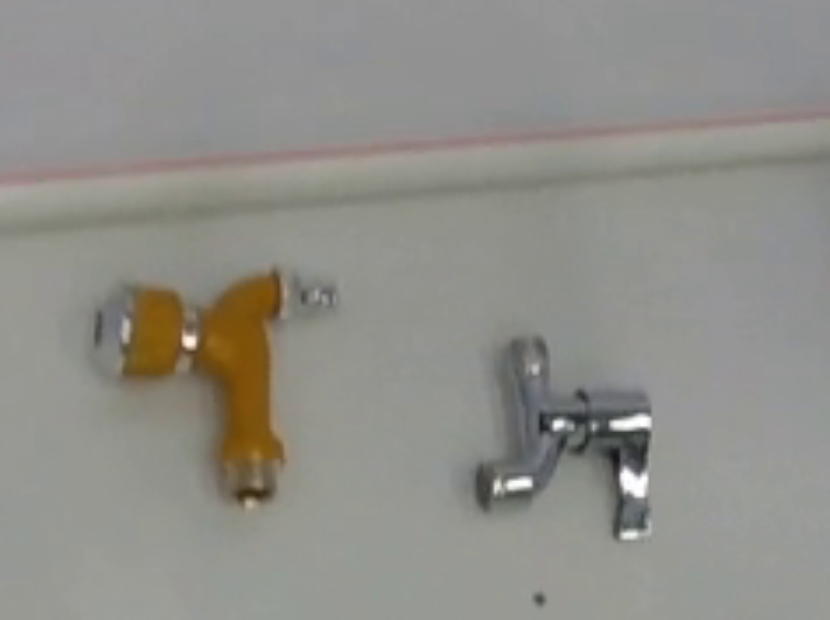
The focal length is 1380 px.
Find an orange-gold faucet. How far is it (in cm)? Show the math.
Pixel: (148, 331)
Opposite edges: (94, 333), (268, 389)
Size in pixels = sqrt((268 - 94)^2 + (389 - 333)^2) = 183 px
Real size ≈ 7.3 cm
Depth = focal length * real size / size in pixels = 1380 * 7.3 / 183 = 55.0 cm
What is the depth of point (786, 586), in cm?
60.2
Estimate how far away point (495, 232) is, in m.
0.654
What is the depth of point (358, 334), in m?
0.608
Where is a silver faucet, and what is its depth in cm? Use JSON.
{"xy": [600, 418], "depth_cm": 59.1}
